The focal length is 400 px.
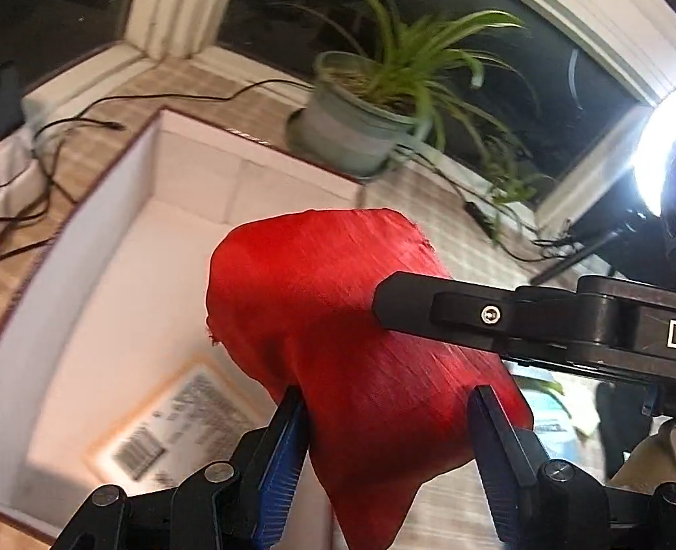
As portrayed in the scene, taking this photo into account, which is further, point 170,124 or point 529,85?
point 529,85

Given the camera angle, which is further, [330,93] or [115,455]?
[330,93]

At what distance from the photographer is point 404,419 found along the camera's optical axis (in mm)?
105

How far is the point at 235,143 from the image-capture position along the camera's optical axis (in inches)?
12.10

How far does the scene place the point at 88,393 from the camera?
0.23 metres

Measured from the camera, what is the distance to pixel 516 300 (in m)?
0.09

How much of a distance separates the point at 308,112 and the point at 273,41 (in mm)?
195

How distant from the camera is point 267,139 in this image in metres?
0.49

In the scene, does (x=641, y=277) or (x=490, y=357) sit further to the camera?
(x=641, y=277)

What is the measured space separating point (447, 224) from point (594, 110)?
315 mm

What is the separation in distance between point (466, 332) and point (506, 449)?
0.03 metres

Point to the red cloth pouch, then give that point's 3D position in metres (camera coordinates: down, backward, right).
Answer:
(359, 352), at (0.022, -0.111, 0.006)

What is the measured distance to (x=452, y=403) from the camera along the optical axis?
11.0 centimetres

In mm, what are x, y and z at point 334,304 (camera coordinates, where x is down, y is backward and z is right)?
(9, -117, -1)

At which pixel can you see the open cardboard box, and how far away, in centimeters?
(75, 275), 23.1 centimeters

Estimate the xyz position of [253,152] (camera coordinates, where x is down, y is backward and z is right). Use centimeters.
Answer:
(-9.9, -31.3, -7.1)

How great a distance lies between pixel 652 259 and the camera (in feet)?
2.17

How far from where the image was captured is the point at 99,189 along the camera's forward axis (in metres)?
0.23

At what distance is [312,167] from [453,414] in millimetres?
253
